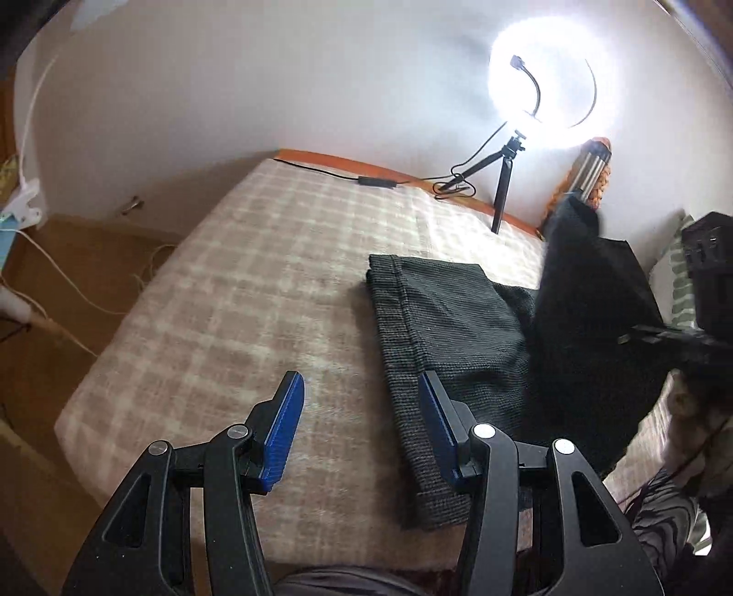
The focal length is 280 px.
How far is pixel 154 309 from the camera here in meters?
0.21

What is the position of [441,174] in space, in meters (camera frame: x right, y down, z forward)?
(0.175, -0.288, 0.566)

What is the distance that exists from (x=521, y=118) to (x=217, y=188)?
27.61 inches

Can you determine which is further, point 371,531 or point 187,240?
point 187,240

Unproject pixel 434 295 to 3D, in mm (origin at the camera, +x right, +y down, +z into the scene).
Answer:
(72, -9, 281)

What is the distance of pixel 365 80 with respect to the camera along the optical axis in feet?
1.39

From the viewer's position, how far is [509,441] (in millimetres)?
68

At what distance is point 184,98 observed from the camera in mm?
423

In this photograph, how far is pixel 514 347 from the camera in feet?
0.88

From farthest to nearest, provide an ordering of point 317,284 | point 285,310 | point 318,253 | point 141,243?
point 141,243 > point 318,253 > point 317,284 > point 285,310

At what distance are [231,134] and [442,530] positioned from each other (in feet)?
2.45

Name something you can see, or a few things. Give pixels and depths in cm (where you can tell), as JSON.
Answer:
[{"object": "tripod", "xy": [503, 184], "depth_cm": 45.9}, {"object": "striped pillow", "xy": [682, 284]}, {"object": "beige checked bed", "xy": [257, 294], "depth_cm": 25.3}]

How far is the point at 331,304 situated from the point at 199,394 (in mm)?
145

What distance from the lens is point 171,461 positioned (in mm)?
61

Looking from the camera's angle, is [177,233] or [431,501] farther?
[177,233]

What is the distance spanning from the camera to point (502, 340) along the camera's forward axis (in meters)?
0.28

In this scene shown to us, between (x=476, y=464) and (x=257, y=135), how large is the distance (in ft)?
2.19

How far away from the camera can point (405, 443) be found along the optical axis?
0.568 ft
